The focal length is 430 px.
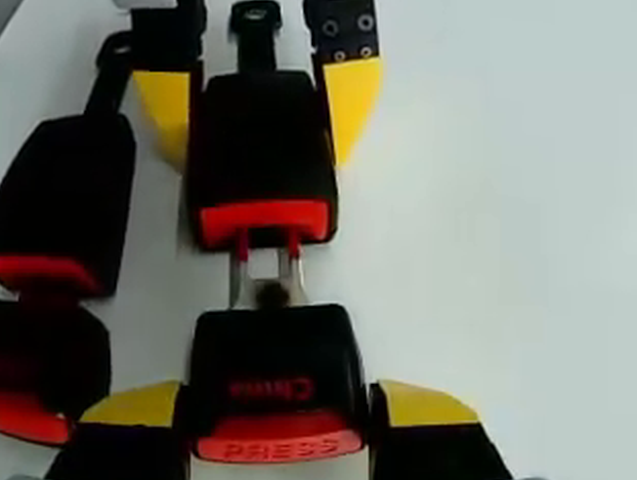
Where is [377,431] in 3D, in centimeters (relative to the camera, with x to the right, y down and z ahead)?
(1.5, 4.6, 9.6)

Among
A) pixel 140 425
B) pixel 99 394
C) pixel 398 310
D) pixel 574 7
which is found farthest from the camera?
pixel 574 7

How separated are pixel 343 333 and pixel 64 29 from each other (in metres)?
0.246

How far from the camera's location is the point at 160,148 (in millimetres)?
172

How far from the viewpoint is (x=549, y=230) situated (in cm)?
16.8

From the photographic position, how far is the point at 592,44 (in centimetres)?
23.5

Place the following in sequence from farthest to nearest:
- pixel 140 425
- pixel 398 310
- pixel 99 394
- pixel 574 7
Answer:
pixel 574 7 → pixel 398 310 → pixel 99 394 → pixel 140 425

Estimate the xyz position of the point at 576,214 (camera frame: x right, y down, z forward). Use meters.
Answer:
(0.118, -0.009, 0.173)

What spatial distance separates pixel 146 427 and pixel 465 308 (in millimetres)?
113

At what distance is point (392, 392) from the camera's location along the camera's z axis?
0.105 meters

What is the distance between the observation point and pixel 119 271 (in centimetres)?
14.6

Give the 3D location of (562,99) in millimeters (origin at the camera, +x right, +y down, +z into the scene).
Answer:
(139, -74, 206)

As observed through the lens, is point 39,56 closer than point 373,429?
No

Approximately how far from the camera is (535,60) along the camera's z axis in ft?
0.718

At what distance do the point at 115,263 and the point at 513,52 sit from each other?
234 millimetres

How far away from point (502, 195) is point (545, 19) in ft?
0.542

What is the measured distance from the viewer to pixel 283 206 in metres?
0.133

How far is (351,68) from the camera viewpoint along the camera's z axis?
13.9cm

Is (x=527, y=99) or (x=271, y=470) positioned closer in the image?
(x=271, y=470)

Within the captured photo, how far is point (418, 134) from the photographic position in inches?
7.32

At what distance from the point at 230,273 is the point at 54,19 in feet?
0.736

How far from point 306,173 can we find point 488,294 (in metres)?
0.081

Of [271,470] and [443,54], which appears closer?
[271,470]
